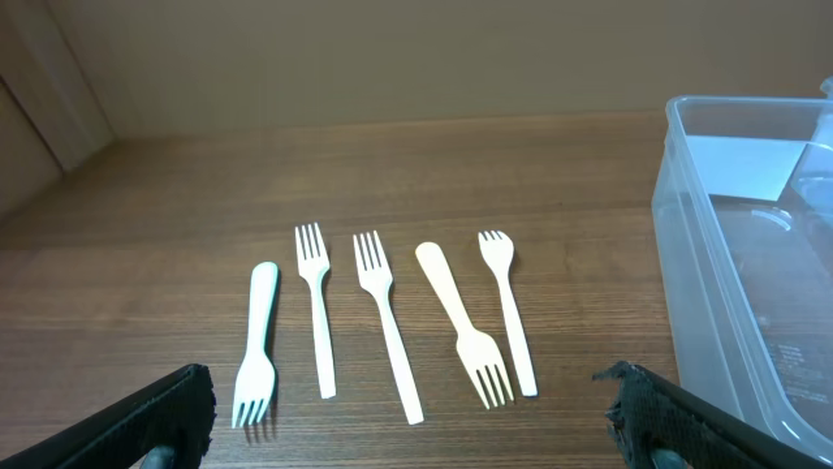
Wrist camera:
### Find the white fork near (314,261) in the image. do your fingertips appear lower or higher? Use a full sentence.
The fingertips are lower in the image.

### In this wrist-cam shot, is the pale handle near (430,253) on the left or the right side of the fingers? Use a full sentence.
The side of the gripper that the pale handle near (430,253) is on is the right.

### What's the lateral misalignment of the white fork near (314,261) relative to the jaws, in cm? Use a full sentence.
The lateral move that lines the hand up with the white fork near (314,261) is 9.2 centimetres to the left.

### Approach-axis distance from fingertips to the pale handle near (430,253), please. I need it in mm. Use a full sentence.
The remaining forward travel before the fingers are even with the pale handle near (430,253) is 255 millimetres.

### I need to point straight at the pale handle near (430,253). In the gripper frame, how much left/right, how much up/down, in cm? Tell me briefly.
Shift 1.1 centimetres to the right and 10.5 centimetres down.

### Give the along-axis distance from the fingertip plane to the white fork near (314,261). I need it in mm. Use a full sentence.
Looking down the gripper's axis, the fingertips are behind the white fork near (314,261) by 256 millimetres.

